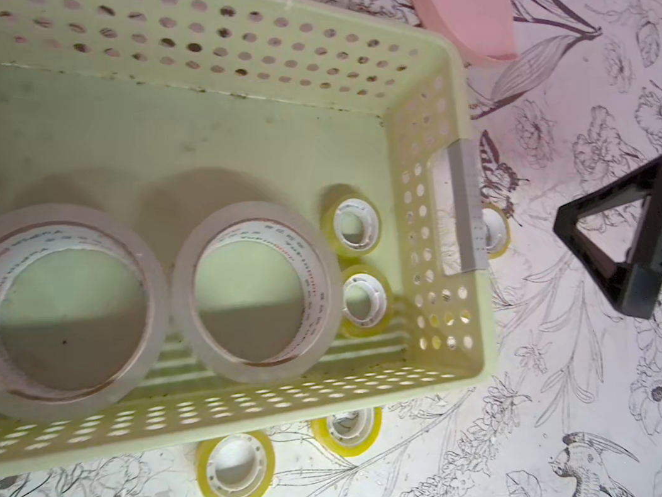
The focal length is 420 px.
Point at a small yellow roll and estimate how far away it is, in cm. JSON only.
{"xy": [234, 460], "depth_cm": 26.8}
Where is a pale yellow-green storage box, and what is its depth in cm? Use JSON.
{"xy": [75, 74], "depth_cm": 25.9}
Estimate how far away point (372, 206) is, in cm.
31.7
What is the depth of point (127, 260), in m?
0.237
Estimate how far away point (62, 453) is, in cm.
16.5
